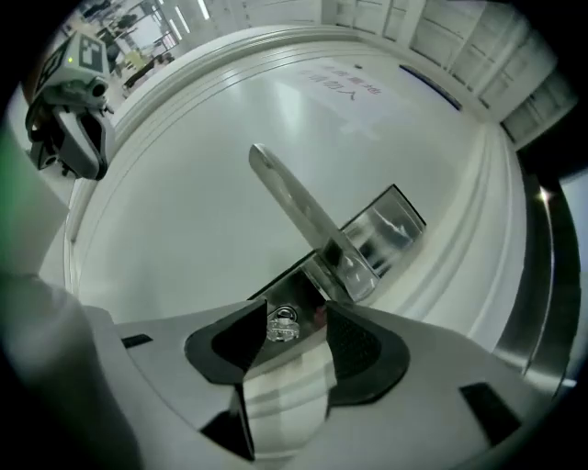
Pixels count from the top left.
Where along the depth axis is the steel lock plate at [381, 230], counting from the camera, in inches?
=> 5.6 in
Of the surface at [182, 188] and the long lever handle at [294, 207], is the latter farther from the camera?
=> no
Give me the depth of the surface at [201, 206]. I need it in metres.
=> 0.169 m
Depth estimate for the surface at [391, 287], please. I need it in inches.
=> 5.0 in
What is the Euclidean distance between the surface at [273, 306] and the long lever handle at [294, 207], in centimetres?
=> 10.4 cm
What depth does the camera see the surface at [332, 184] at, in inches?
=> 6.4 in
